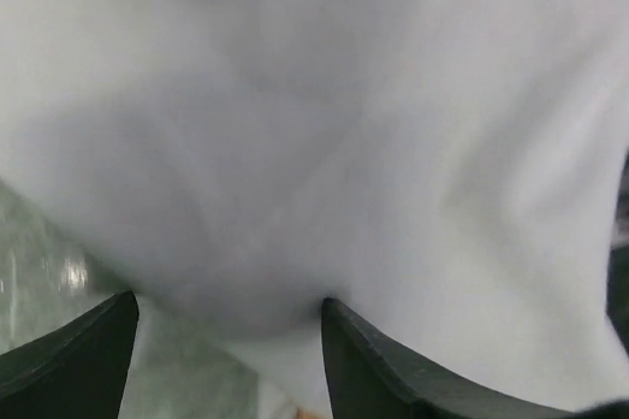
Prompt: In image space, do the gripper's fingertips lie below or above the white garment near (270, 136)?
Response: In the shot, the gripper's fingertips are below the white garment near (270, 136).

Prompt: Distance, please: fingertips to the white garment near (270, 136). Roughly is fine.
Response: The white garment is 2 inches away.

